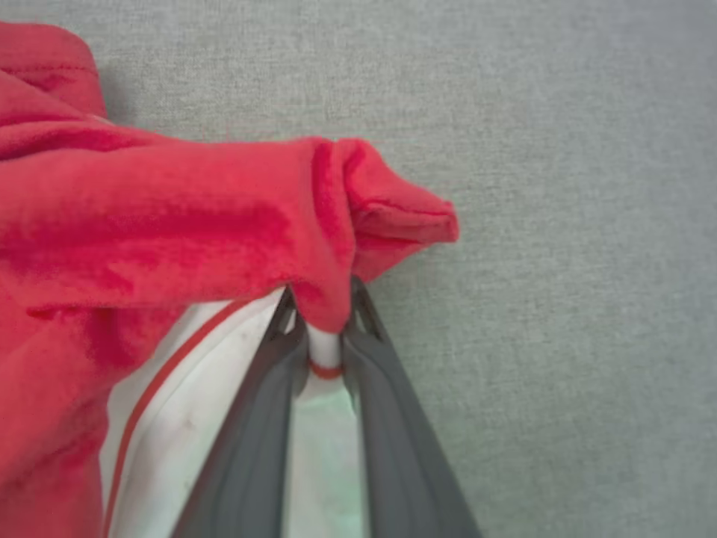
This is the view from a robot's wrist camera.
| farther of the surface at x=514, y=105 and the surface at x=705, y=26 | The surface at x=705, y=26 |
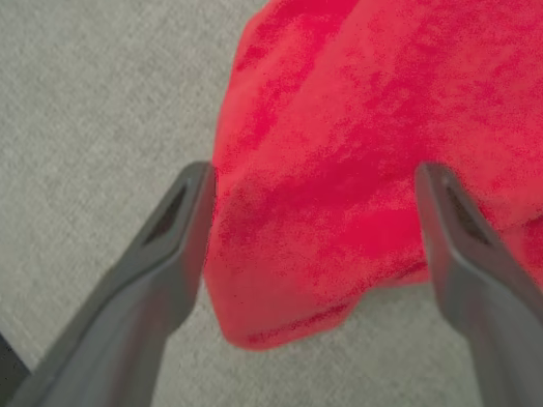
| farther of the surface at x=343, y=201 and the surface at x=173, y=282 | The surface at x=343, y=201 |
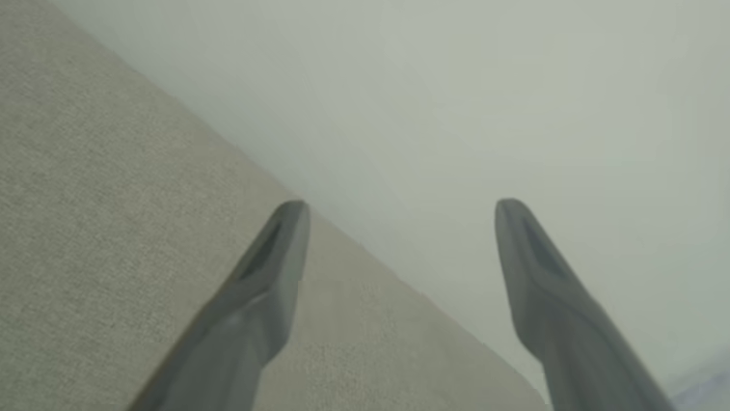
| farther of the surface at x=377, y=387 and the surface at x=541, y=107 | The surface at x=541, y=107 |
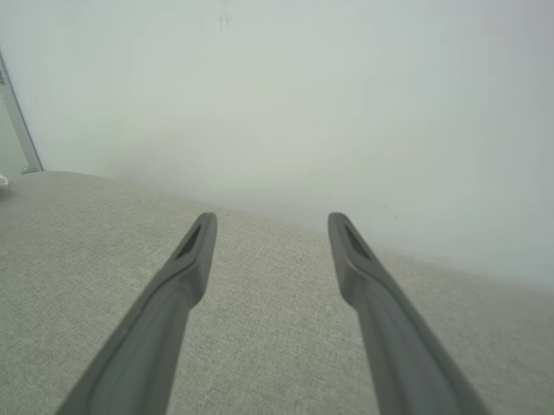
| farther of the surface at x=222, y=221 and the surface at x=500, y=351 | The surface at x=222, y=221 |
